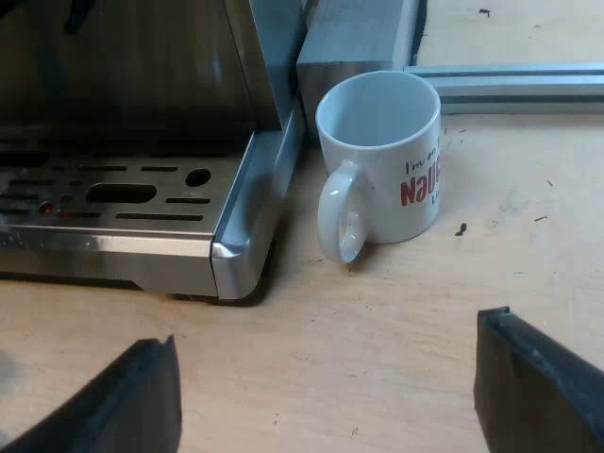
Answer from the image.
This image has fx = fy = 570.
If the white mug stays put, which way does the espresso machine @ 154,126 go to reach it, right or left? Return JSON.
Answer:
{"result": "right"}
The white mug wider than 4cm? Return JSON.
Answer:
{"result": true}
